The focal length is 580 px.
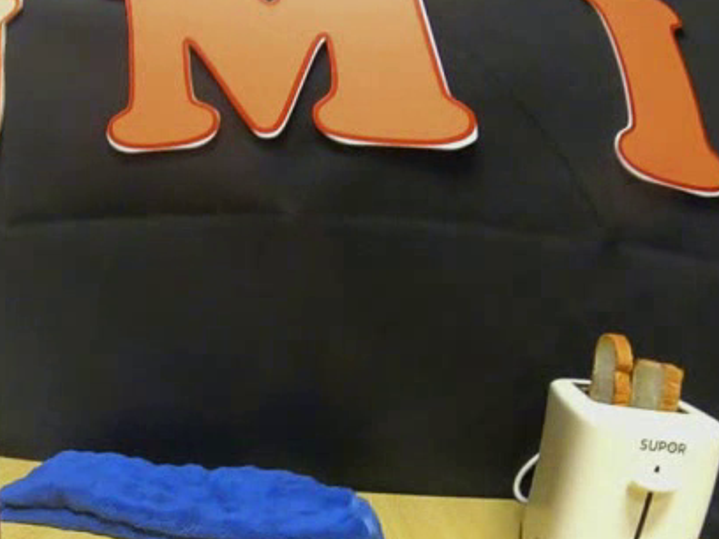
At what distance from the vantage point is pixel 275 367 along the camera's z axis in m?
0.54

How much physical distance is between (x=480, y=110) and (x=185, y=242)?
0.33 meters

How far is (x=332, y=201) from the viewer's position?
54.0 centimetres

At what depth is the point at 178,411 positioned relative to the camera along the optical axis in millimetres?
545

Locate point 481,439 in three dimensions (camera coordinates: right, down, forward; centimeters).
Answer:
(13.4, 17.8, 54.7)

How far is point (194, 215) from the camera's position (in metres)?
0.54

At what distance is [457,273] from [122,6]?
47.3 centimetres

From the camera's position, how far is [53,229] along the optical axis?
0.54 meters

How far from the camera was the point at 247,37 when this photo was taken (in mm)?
542

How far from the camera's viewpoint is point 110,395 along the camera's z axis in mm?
543

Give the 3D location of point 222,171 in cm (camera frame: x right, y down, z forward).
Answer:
(-12.6, -11.0, 54.4)

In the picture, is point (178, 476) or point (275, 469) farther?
point (275, 469)

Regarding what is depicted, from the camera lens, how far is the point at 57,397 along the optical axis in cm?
53.7

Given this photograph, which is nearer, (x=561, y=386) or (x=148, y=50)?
(x=561, y=386)

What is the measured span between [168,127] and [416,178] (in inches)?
9.78

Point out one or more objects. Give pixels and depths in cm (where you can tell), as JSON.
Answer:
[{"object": "white toaster", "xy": [619, 511]}, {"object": "folded blue towel", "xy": [196, 502], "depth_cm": 43.3}]

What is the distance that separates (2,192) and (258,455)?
437 millimetres

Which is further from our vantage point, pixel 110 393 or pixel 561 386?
pixel 110 393
